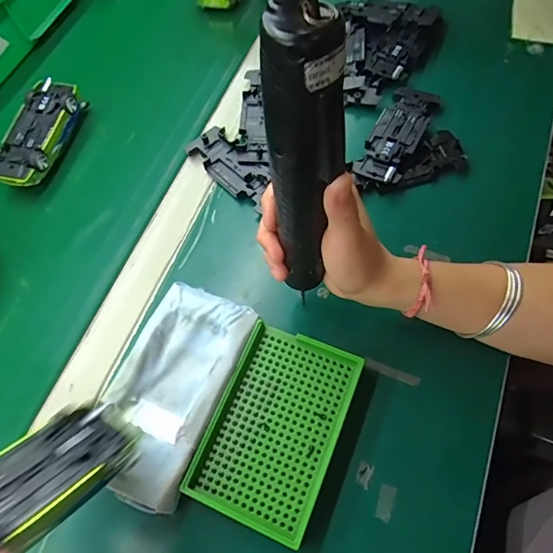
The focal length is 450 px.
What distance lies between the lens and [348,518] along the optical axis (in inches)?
12.58

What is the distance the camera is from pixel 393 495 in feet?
1.064

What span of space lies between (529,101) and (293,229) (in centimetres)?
36.7

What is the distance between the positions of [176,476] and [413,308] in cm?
20.7

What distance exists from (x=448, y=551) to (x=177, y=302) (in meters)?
0.266

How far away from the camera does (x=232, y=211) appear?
44.4 cm

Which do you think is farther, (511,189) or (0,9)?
(511,189)

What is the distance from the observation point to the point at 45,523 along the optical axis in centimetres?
24.1

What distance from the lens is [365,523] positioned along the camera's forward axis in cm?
31.8

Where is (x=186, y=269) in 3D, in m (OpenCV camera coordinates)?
(-0.083, -0.007, 0.419)

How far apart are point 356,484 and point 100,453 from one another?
0.179 meters

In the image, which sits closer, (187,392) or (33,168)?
(187,392)

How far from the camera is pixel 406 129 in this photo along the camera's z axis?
44.3cm

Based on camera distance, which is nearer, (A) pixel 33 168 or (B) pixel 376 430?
(B) pixel 376 430

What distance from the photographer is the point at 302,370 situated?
0.357 meters

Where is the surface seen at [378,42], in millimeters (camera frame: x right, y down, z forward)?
(115, -264, 509)

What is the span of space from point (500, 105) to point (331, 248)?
34.7 centimetres

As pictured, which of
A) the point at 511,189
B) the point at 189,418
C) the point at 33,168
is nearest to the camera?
the point at 189,418

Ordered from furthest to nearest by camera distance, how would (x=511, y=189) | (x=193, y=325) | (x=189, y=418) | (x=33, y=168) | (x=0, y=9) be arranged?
(x=511, y=189), (x=0, y=9), (x=33, y=168), (x=193, y=325), (x=189, y=418)

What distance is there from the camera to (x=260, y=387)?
0.353 meters

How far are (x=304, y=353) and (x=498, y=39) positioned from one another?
0.417 m

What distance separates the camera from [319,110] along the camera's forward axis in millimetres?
210

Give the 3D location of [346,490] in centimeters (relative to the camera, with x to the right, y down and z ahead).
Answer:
(5.1, 15.5, 32.6)
